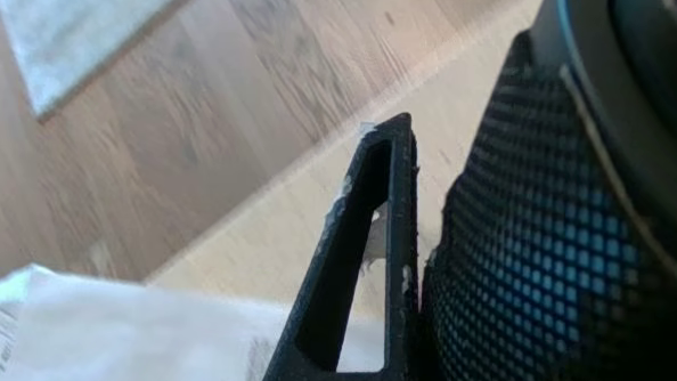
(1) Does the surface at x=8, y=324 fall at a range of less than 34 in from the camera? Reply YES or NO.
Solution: YES.
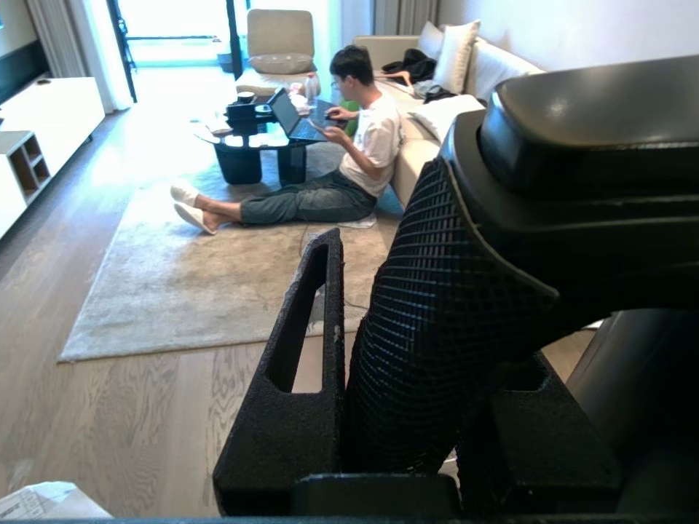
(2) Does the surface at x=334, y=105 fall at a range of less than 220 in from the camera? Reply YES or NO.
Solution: YES.
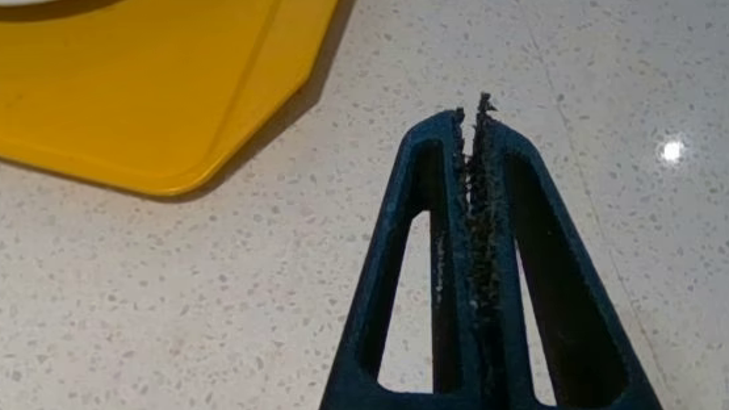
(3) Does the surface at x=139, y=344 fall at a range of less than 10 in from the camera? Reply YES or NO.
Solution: NO.
